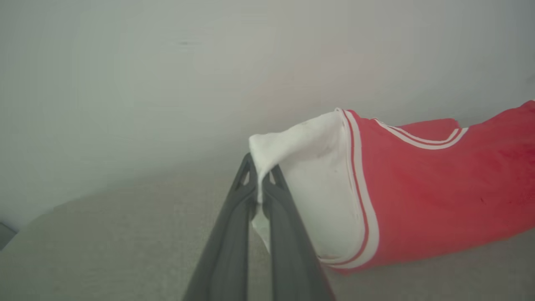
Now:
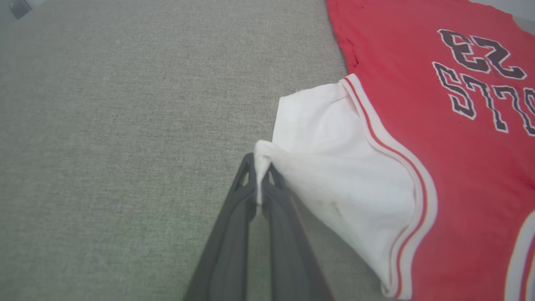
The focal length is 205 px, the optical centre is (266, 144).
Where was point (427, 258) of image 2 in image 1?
out of view
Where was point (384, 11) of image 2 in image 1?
[444, 280]
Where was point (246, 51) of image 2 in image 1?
out of view
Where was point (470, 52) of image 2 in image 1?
out of view
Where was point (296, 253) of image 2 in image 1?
on the gripper
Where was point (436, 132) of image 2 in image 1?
out of view
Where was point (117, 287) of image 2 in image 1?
out of view
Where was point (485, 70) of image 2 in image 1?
out of view
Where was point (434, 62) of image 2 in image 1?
out of view
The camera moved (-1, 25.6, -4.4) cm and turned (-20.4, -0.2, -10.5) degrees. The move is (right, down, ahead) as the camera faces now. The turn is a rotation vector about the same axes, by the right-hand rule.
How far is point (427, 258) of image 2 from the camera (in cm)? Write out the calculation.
Match in image 1: out of view, so can't triangulate
Estimated depth ≈ 11.4 cm
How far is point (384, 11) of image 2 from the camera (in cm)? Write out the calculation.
Match in image 1: (444, 280)
Lens distortion: too large to triangulate
Estimated depth ≈ 25.8 cm
